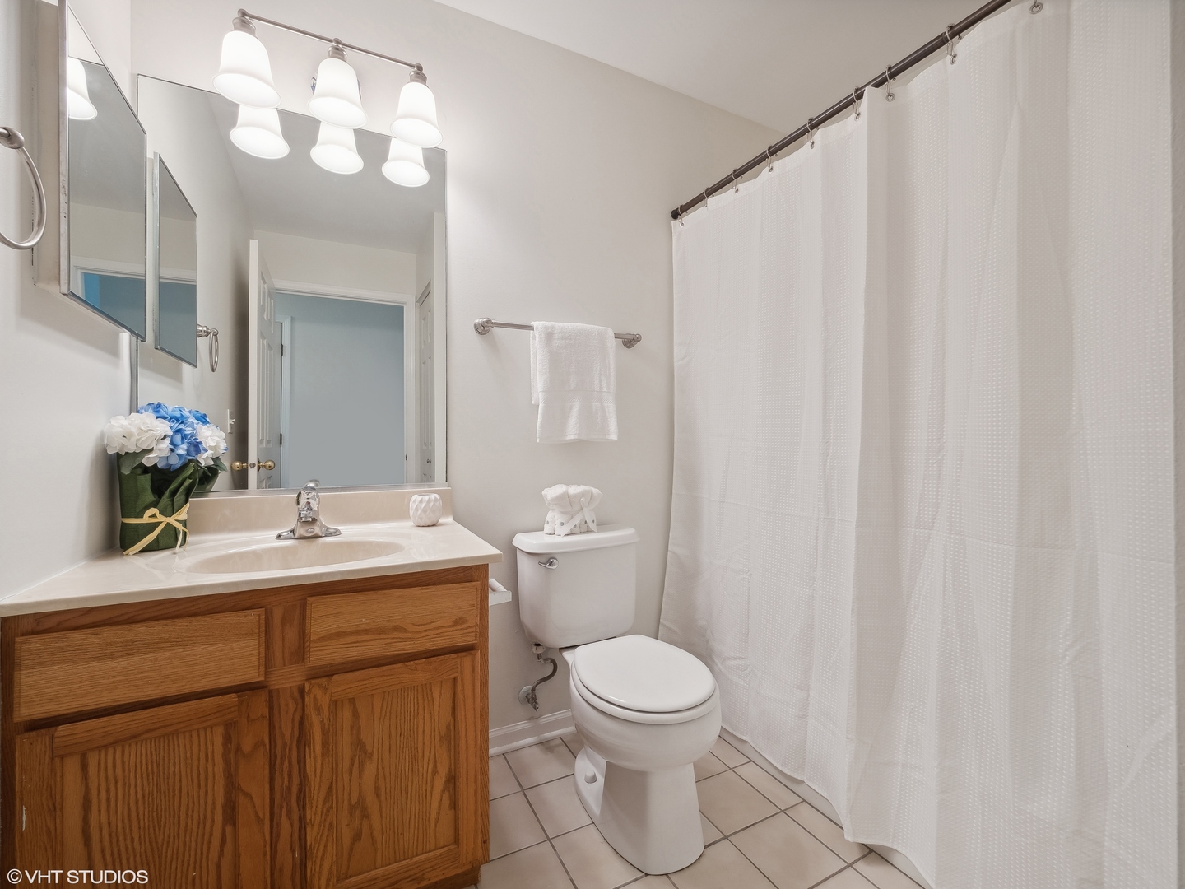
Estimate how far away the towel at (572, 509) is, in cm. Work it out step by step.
Edges: (542, 494), (602, 494)
Physical size ≈ 20.4 cm
Apparent size = 602 − 542 = 60 px
Focal length ≈ 480 px
Distance from the camera = focal length × physical size ÷ apparent size = 480 × 20.4 ÷ 60 = 163.2 cm
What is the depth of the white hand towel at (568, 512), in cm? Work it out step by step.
Edges: (542, 495), (602, 495)
Physical size ≈ 20.4 cm
Apparent size = 602 − 542 = 60 px
Distance from the camera = focal length × physical size ÷ apparent size = 480 × 20.4 ÷ 60 = 163.2 cm
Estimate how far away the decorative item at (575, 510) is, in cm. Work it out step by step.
Edges: (542, 495), (602, 495)
Physical size ≈ 20.3 cm
Apparent size = 602 − 542 = 60 px
Distance from the camera = focal length × physical size ÷ apparent size = 480 × 20.3 ÷ 60 = 162.4 cm
